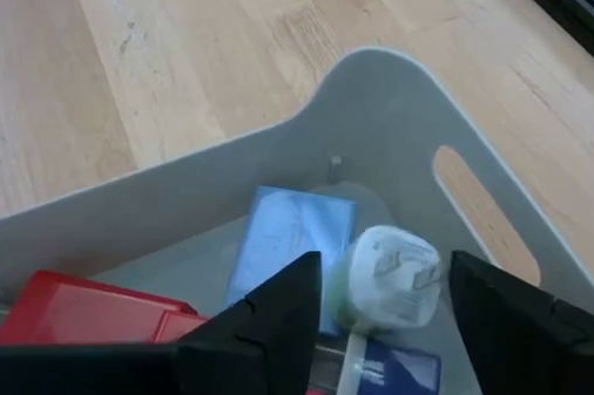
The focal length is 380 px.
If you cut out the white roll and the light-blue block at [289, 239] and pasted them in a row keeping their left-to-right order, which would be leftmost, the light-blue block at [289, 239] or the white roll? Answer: the light-blue block
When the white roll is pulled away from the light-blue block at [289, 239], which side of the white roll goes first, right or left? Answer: right
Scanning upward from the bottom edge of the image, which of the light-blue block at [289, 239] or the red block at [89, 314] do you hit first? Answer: the red block
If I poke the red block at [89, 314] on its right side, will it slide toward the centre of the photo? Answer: no
